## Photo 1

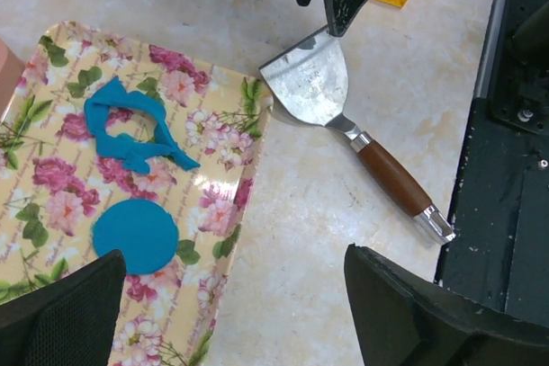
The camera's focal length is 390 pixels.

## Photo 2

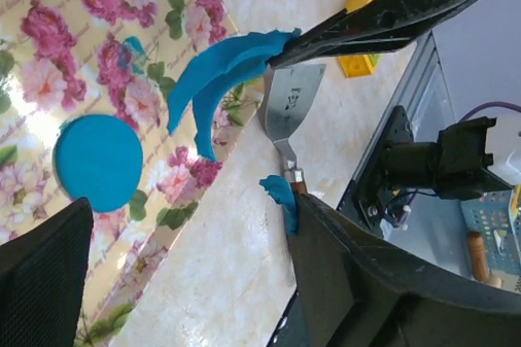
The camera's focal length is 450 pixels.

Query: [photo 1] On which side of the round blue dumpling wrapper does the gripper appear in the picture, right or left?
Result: Right.
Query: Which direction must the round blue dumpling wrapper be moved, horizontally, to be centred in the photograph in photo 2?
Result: Right.
